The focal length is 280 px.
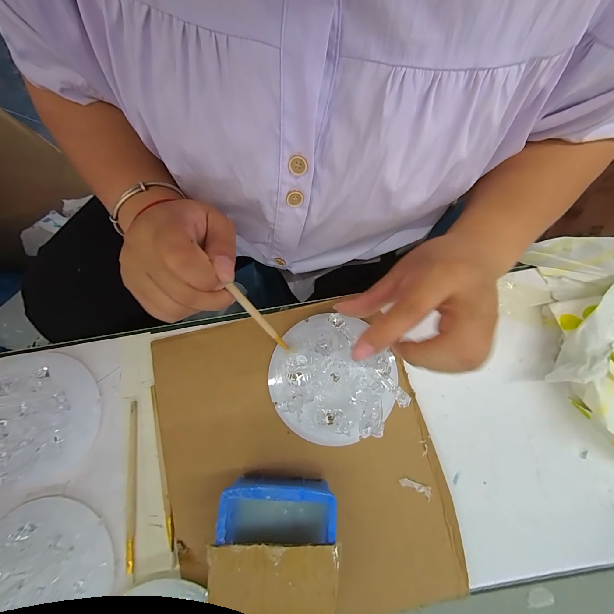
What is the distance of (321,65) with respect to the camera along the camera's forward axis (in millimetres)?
155

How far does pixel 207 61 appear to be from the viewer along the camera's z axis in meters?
0.156

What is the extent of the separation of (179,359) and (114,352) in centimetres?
7.3

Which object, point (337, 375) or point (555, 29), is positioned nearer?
point (555, 29)

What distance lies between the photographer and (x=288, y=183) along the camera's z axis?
0.206m

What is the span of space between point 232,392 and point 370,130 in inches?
10.36

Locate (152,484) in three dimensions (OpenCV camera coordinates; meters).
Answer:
(-0.158, 0.181, 0.286)

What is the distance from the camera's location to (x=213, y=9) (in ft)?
0.468

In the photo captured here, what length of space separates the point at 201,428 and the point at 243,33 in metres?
0.313

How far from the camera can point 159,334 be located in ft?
1.016

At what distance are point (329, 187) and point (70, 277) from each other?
0.327m

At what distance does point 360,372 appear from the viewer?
26.5cm

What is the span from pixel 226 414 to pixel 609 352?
371mm

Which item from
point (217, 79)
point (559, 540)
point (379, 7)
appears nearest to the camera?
point (379, 7)

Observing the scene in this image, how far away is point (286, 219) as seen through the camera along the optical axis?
9.20 inches

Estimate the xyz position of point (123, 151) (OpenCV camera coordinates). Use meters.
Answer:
(-0.167, -0.142, 0.255)

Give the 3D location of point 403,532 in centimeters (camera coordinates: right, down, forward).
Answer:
(9.3, 21.7, 27.0)

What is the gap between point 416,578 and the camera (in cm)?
26.1

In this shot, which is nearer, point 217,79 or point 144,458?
point 217,79

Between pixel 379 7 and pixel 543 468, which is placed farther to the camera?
pixel 543 468

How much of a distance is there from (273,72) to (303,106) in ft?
0.077

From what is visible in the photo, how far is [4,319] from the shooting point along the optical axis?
30.33 inches

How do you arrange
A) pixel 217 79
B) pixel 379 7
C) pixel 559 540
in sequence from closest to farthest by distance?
pixel 379 7 < pixel 217 79 < pixel 559 540
